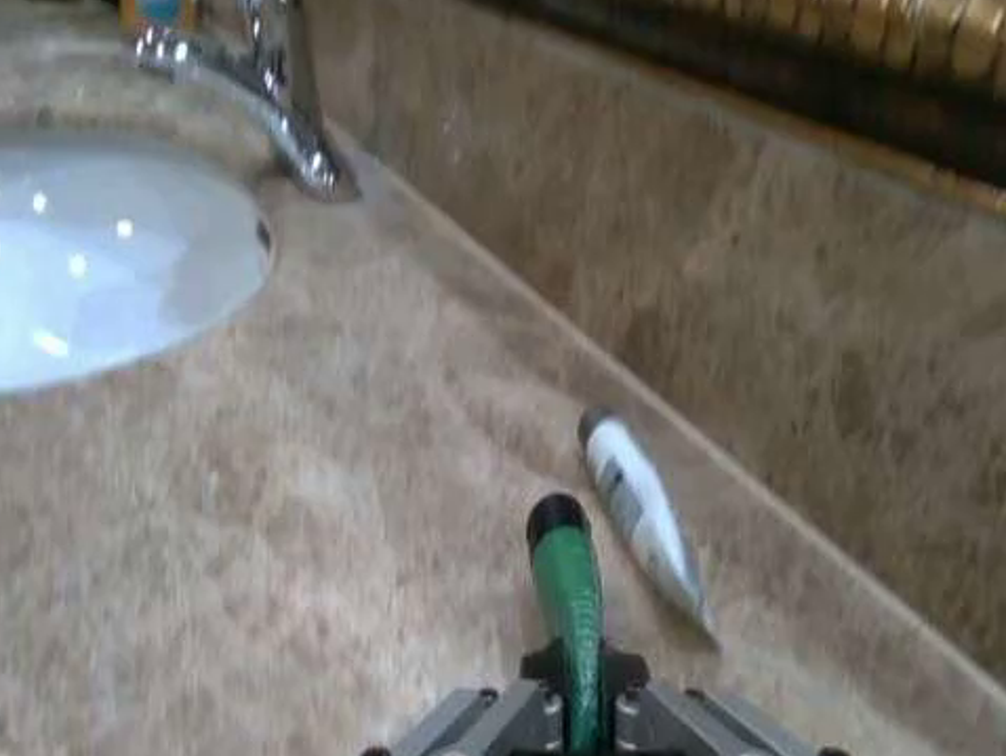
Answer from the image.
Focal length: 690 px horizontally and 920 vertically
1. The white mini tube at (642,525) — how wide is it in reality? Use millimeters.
26mm
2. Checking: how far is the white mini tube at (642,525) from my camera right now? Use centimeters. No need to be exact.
29cm
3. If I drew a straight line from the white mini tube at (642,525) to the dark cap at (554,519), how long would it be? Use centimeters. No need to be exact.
5cm
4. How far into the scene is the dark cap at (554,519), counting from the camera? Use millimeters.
253mm
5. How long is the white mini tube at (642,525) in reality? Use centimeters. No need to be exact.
10cm
